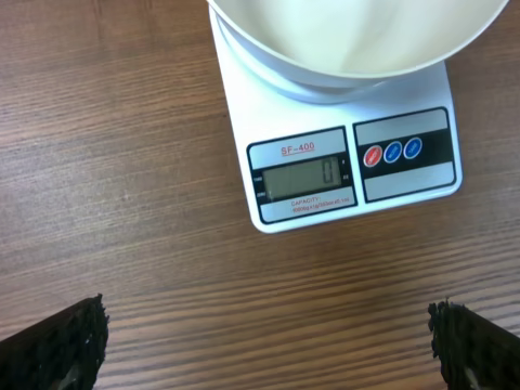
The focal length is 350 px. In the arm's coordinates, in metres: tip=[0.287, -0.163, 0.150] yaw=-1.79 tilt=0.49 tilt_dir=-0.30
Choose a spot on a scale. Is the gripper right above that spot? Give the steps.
Scale: at (355, 156)
Spot straight below the gripper: (266, 249)
Gap right in the picture ≈ 0.060 m
Gap up in the picture ≈ 0.066 m
Picture right, in the arm's axes = (cos(yaw), sin(yaw)) = (cos(-1.79), sin(-1.79)) = (-0.217, -0.976)
Picture up, in the arm's axes = (-sin(yaw), cos(yaw)) = (0.976, -0.217)
Move = gap right × picture right + gap up × picture up = 0.060 × (-0.217, -0.976) + 0.066 × (0.976, -0.217) = (0.051, -0.073) m
Goal = tip + move = (0.287, -0.163) + (0.051, -0.073) = (0.338, -0.236) m
Length of the move = √(0.051² + (-0.073)²) = 0.089 m
Lined up (within 0.02 m)? 0.089 ≥ 0.02, so no
